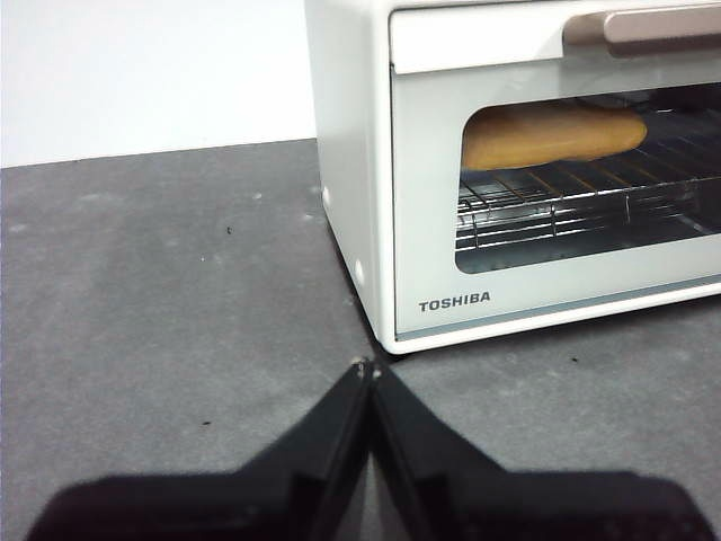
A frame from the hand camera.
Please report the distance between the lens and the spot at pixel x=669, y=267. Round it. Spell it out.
Thirty-one centimetres.
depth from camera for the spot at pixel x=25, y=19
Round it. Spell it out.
Sixty centimetres.
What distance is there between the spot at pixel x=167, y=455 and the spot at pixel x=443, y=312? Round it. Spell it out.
Sixteen centimetres.
